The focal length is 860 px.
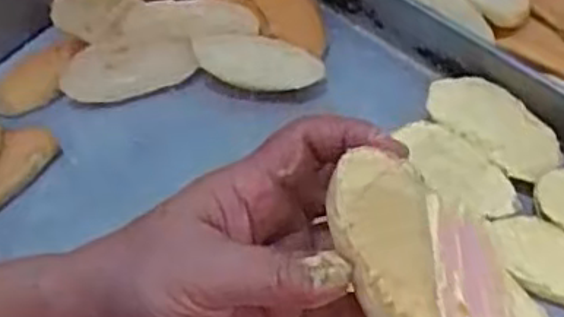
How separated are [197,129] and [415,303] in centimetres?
29.7

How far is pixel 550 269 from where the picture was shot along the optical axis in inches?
19.29

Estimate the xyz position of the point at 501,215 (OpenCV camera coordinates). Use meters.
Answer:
(0.130, 0.034, 0.505)

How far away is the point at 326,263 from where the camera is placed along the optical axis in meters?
0.31

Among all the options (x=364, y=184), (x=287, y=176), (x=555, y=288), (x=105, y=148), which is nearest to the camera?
(x=364, y=184)

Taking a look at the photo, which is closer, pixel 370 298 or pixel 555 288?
pixel 370 298

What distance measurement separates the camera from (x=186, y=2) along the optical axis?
59.6cm

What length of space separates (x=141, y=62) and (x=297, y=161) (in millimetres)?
284

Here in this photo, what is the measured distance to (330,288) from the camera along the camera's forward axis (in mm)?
311

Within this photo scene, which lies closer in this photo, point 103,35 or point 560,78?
point 560,78

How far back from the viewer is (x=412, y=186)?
308 millimetres

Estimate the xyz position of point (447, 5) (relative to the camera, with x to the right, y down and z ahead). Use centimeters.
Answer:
(11.2, -10.3, 58.0)

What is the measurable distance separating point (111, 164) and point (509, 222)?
25.8cm

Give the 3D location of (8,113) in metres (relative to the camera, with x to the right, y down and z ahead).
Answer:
(-0.190, -0.031, 0.600)

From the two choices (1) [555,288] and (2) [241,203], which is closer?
(2) [241,203]

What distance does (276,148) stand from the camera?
1.076 ft

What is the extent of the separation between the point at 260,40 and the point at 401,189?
0.994 ft

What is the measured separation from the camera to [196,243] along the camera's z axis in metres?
0.32

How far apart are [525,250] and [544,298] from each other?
0.097 ft

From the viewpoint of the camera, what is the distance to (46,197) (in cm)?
55.2

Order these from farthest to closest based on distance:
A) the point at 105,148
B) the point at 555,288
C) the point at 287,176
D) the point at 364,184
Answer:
the point at 105,148 → the point at 555,288 → the point at 287,176 → the point at 364,184

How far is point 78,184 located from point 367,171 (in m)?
0.31

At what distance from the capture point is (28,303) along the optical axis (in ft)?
1.10
